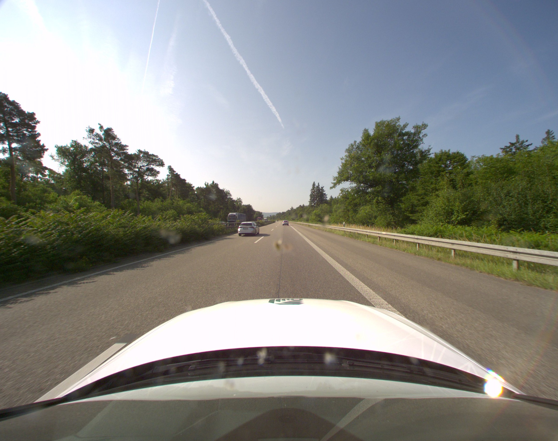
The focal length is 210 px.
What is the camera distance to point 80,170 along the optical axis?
50.2 metres

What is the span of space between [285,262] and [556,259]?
22.3 feet

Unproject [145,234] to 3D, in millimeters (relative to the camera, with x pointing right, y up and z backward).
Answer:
(-6316, -701, -9614)

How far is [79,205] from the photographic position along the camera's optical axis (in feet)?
109

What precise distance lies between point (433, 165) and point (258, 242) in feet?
65.2

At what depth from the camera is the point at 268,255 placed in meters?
9.15

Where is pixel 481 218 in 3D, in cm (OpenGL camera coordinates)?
(1143, 7, -1202)

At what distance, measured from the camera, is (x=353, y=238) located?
16497 mm

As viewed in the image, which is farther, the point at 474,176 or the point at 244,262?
the point at 474,176

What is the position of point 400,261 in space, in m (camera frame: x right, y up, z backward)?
(4.30, -1.53, -7.62)

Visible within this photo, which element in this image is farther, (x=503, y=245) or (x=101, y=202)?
(x=101, y=202)

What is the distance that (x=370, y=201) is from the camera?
31912mm

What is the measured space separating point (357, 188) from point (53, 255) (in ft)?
107

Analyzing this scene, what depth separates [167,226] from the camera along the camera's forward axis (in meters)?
12.7

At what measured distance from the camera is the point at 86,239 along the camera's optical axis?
7003 millimetres

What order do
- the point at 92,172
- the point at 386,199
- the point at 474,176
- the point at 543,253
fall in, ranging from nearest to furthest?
the point at 543,253 → the point at 474,176 → the point at 386,199 → the point at 92,172

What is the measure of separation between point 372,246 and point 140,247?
11954 millimetres

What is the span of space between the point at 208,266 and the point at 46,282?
13.2ft

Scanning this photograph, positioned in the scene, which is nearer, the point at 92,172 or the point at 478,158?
the point at 478,158

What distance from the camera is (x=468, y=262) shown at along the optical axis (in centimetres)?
659

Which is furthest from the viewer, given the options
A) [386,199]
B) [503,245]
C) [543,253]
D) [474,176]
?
[386,199]

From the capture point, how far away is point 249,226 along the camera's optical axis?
63.5 ft

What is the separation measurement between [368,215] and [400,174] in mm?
19650
